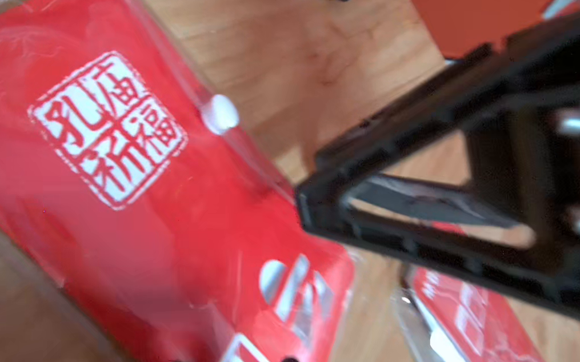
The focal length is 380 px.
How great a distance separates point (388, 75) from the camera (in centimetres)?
26.5

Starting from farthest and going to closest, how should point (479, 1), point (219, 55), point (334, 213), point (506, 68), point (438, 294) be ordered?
1. point (479, 1)
2. point (438, 294)
3. point (219, 55)
4. point (334, 213)
5. point (506, 68)

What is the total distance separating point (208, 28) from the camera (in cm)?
15.7

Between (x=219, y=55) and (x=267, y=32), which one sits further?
(x=267, y=32)

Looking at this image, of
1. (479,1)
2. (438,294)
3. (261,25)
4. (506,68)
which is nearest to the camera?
(506,68)

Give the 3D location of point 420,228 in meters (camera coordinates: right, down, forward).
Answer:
(0.039, 0.013, 0.127)

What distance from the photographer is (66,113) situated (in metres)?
0.10

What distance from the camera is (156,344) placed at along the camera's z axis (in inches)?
4.05

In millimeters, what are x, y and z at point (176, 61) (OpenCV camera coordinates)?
(-41, -40, 132)

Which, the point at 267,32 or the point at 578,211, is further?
the point at 267,32

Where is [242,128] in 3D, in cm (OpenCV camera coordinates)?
(-2.0, -2.0, 15.5)

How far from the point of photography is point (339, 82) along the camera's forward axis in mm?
218

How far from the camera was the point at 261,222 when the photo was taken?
5.31 inches

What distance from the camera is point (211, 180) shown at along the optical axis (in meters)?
0.12

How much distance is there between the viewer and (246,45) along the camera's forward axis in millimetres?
171

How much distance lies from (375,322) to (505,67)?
0.376ft

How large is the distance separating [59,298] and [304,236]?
0.278 ft

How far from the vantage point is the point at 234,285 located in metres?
0.12

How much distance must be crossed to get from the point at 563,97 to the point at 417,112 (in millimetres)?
31

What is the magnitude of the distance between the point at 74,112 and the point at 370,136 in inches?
3.39

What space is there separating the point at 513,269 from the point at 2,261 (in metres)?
0.13

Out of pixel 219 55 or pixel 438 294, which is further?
pixel 438 294
